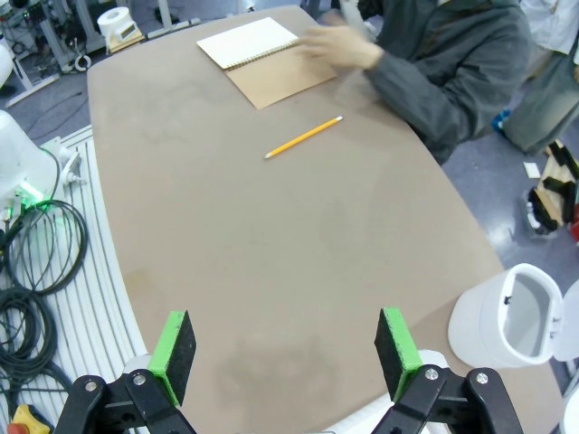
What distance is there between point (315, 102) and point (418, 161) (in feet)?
0.77

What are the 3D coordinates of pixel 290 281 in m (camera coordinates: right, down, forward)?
(0.002, 0.082, 0.481)

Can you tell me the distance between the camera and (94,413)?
0.07 meters

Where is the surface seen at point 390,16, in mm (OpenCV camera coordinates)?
(233, -483, 623)

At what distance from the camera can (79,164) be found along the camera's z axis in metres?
0.70

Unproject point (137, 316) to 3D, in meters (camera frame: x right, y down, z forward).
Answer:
(-0.227, 0.134, 0.443)

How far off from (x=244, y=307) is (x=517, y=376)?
48.4cm

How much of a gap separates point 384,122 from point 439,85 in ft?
0.53

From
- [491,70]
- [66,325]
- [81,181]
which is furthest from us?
[81,181]

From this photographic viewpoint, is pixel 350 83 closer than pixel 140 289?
No

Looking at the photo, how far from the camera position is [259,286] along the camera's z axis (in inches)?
18.71

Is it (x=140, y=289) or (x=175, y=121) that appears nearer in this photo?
(x=140, y=289)

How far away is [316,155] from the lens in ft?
1.88

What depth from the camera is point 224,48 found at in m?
0.68

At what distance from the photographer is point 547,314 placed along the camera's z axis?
0.36 m

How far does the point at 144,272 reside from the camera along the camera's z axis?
18.51 inches

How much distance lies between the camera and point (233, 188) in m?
0.54

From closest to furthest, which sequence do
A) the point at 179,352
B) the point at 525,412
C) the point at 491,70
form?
1. the point at 179,352
2. the point at 525,412
3. the point at 491,70

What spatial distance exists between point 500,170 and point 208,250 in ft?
6.31

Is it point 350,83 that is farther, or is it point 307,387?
point 350,83

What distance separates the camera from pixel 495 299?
35.7 centimetres

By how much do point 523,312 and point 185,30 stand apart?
0.96 metres

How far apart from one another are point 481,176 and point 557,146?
35.16 inches
